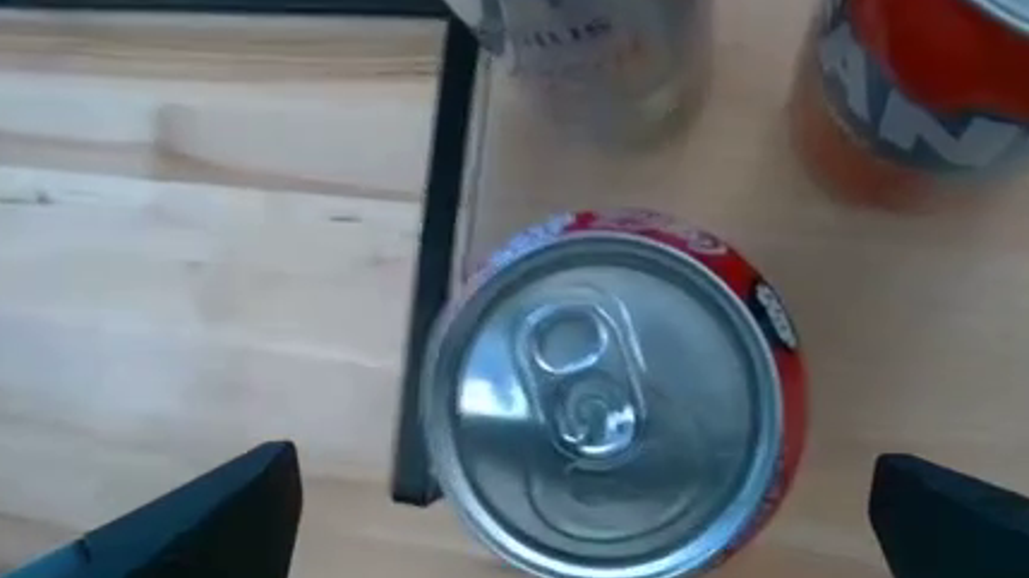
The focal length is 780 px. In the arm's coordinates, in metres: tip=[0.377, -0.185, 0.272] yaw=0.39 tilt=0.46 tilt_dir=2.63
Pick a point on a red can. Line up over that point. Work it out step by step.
Red can: at (615, 425)
Where the gripper would land: (616, 473)
Offset right in the image ≈ 0.000 m
Offset up in the image ≈ 0.008 m
Image right, in the arm's axes = (cos(yaw), sin(yaw)) = (cos(0.39), sin(0.39)) = (0.925, 0.380)
Image up, in the arm's axes = (-sin(yaw), cos(yaw)) = (-0.380, 0.925)
Move = offset right × image right + offset up × image up = 0.000 × (0.925, 0.380) + 0.008 × (-0.380, 0.925) = (-0.003, 0.007) m
Goal = tip + move = (0.377, -0.185) + (-0.003, 0.007) = (0.374, -0.178) m
Distance to move = √((-0.003)² + 0.007²) = 0.008 m
Lined up to begin with (within 0.02 m)? 0.008 < 0.02, so yes
